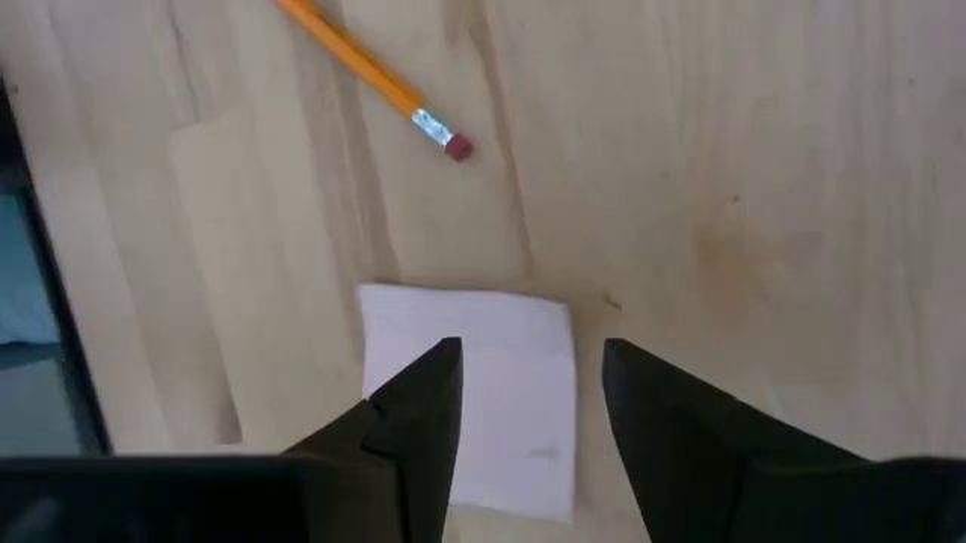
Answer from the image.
Query: Estimate how far from the lens the pencil at pixel <337, 39> is. Give it in mm. Digits only.
Result: 157
Query: For alignment with the pencil at pixel <337, 39>, how should the TCP move sideways and vertically in the tool frame in mm? Digits only. Count right and down as positive.
Result: -58, -71
